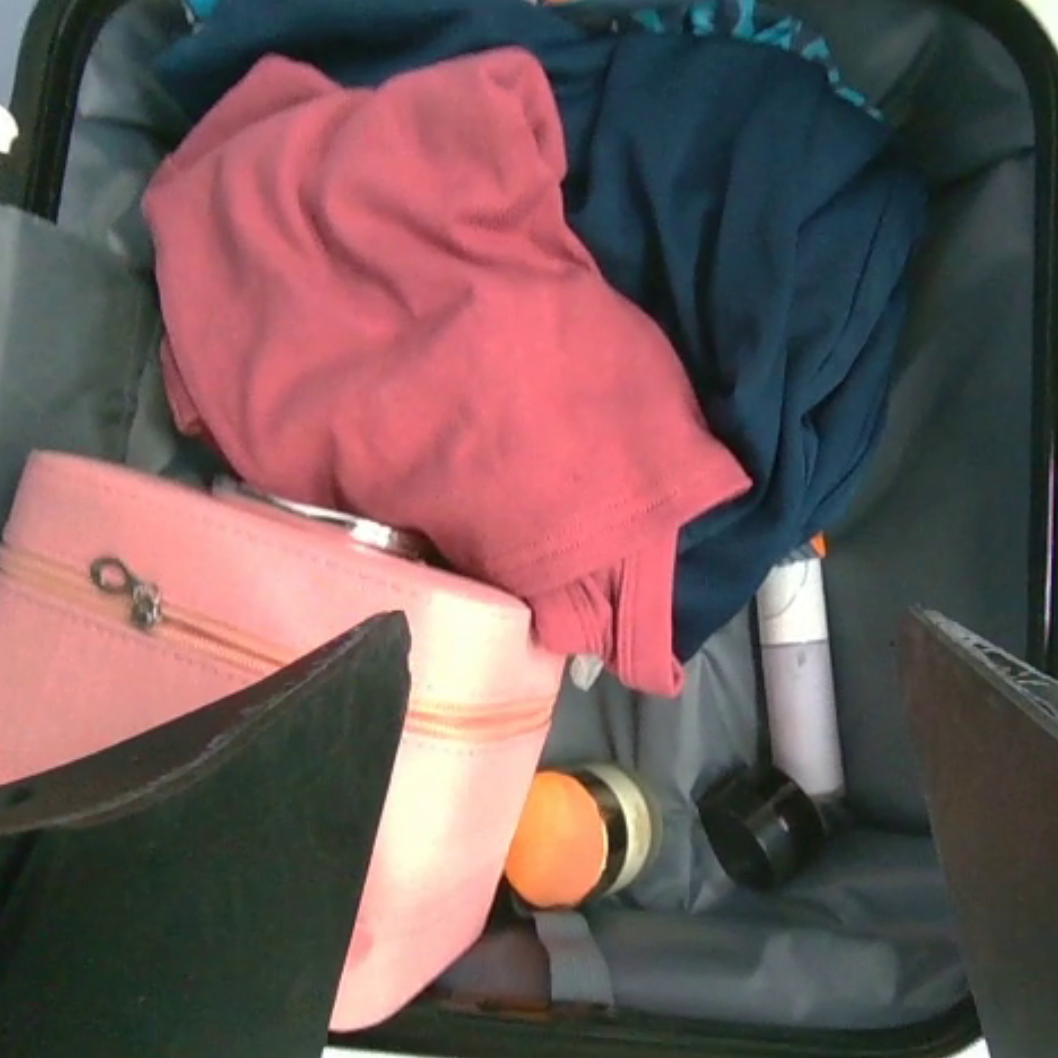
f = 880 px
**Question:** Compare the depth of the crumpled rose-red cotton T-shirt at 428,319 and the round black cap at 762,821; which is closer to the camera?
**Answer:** crumpled rose-red cotton T-shirt

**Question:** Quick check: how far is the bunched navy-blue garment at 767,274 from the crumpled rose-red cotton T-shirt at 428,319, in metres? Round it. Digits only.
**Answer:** 0.12

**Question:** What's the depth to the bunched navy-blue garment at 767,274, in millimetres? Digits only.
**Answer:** 301

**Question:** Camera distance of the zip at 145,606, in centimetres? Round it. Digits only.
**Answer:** 28

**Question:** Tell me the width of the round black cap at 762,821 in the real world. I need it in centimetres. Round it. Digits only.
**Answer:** 5

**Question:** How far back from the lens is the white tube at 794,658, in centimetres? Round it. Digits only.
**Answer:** 39

